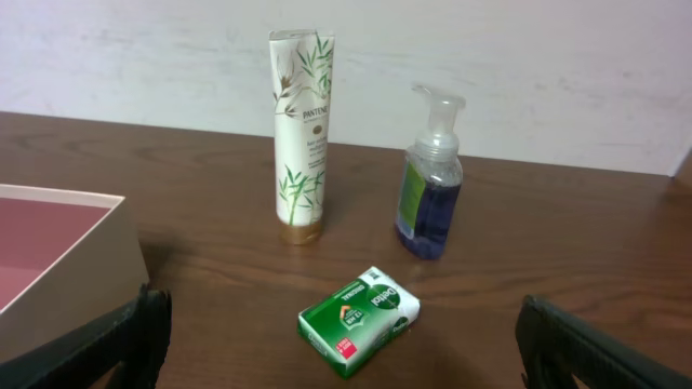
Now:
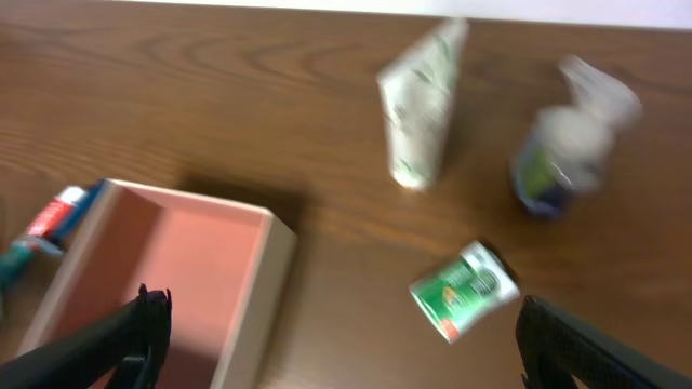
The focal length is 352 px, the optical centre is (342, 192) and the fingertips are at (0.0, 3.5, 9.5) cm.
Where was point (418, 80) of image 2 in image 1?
[298, 58]
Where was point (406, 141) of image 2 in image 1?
[289, 127]
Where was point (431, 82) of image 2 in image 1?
[309, 70]
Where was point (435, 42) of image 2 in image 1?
[314, 35]
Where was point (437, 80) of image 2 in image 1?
[314, 73]
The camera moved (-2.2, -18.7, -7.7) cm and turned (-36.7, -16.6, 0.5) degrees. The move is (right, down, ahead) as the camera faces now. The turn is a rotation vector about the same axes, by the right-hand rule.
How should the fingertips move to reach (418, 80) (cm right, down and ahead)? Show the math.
In image 1: (298, 58)
Lens distortion: small
With the camera's turn undone = (298, 58) rotated by (36.7, 16.6, -0.5) degrees = (408, -365)
Disparity in y = -365 - 80 = -445 px
Pixels from centre = -365 - 192 = -557 px
Depth = (focal length * move down - pixels from centre * move ahead) / disparity = (352 * (-18.7) - (-557) * (-7.7)) / (-445) = (-6582.4 - 4288.9) / (-445) = -10871.3 / (-445) = 24.4 cm
Right of the camera = (x - centre x) * depth / focal length = (418 - 342) * 24.4 / 352 = 5.3 cm
Down from the camera = (y - centre y) * depth / focal length = (80 - 192) * 24.4 / 352 = -7.8 cm
From the fingertips = (right, down, depth) - fingertips = (5.3, -7.8, 24.4) - (0.0, 3.5, 9.5) = (5.3, -11.3, 14.9) cm
Would the fingertips close on that exact spot? no
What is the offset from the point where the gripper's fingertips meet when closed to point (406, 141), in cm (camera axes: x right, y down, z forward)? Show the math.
In image 1: (289, 127)
Lens distortion: small
With the camera's turn undone = (289, 127) rotated by (36.7, 16.6, -0.5) degrees = (393, -188)
Disparity in y = -188 - 141 = -329 px
Pixels from centre = -188 - 192 = -380 px
Depth = (focal length * move down - pixels from centre * move ahead) / disparity = (352 * (-18.7) - (-380) * (-7.7)) / (-329) = (-6582.4 - 2926) / (-329) = -9508.4 / (-329) = 28.9 cm
Right of the camera = (x - centre x) * depth / focal length = (406 - 342) * 28.9 / 352 = 5.3 cm
Down from the camera = (y - centre y) * depth / focal length = (141 - 192) * 28.9 / 352 = -4.2 cm
From the fingertips = (right, down, depth) - fingertips = (5.3, -4.2, 28.9) - (0.0, 3.5, 9.5) = (5.3, -7.7, 19.4) cm
Would the fingertips close on that exact spot? no
